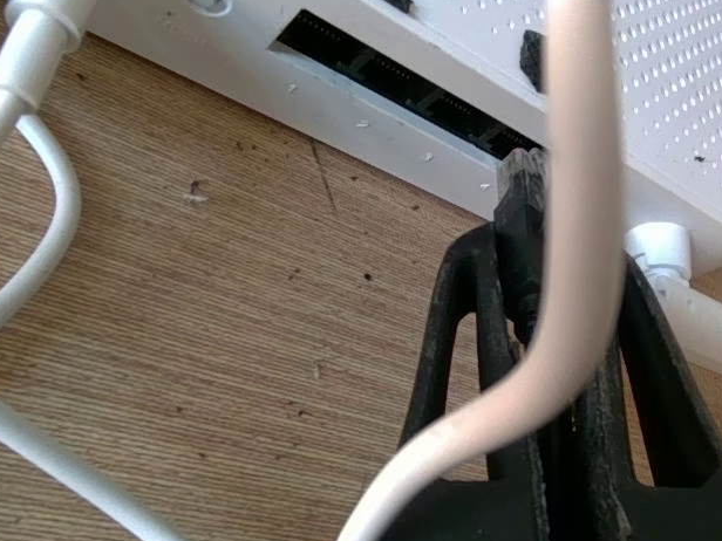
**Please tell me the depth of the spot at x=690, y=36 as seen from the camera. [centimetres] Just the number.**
17.5

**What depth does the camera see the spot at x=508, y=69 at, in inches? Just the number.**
5.2

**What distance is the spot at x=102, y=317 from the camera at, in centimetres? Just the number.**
12.0

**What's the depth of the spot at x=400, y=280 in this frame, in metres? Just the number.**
0.151

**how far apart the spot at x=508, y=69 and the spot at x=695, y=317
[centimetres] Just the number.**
7.6

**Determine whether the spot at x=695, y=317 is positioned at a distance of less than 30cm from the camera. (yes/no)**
yes

